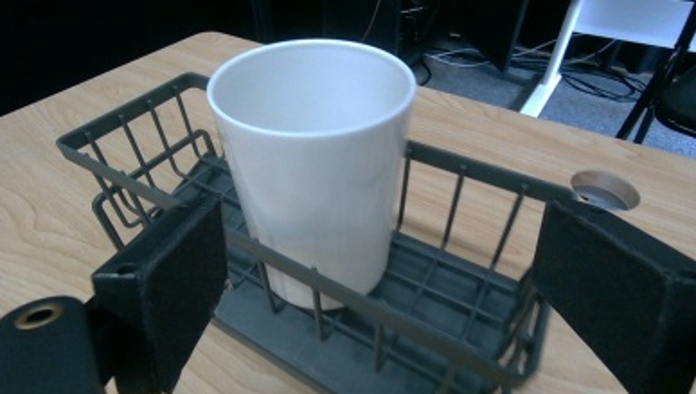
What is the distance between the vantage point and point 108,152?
36.0 centimetres

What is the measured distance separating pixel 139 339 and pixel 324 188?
7.5cm

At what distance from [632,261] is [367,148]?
0.07m

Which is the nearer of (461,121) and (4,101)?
(461,121)

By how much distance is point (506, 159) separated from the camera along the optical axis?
349 mm

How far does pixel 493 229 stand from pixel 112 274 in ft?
0.88

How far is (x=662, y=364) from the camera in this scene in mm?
64

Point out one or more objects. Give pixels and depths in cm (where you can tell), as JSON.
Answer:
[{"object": "basket", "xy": [130, 164]}, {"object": "cup", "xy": [315, 164], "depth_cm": 12.0}]

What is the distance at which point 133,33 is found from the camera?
109.8 centimetres

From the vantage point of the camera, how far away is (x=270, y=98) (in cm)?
16.8

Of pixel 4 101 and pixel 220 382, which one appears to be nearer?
pixel 220 382

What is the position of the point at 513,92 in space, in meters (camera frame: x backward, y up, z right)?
(-1.643, 0.436, 0.691)

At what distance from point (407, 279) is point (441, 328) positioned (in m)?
0.03

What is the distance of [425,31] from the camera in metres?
1.77

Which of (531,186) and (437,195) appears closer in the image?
(531,186)

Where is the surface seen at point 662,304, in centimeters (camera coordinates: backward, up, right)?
(-6.2, -1.7, 5.0)

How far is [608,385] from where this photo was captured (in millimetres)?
206

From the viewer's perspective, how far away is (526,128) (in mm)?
384
